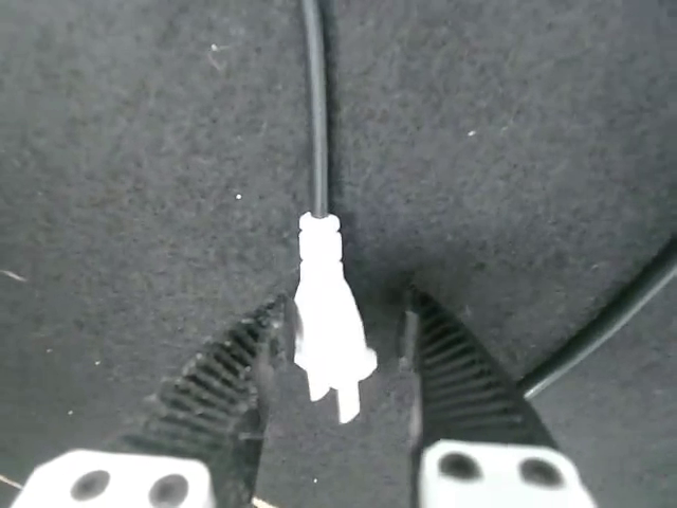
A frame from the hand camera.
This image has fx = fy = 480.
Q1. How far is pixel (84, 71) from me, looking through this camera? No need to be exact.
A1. Roughly 4 inches from the viewpoint.

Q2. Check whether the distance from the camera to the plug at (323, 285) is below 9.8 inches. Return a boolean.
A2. True

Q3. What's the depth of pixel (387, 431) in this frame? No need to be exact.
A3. 6 inches.

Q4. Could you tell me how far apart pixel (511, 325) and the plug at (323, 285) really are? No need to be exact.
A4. Roughly 2 inches in a straight line.

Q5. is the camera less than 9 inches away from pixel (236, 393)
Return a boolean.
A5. True

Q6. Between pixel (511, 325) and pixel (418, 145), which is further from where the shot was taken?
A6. pixel (511, 325)

